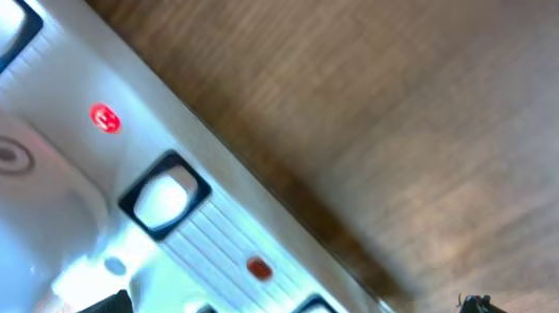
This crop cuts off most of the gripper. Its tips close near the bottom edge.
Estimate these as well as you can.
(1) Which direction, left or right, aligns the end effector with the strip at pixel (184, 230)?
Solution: left
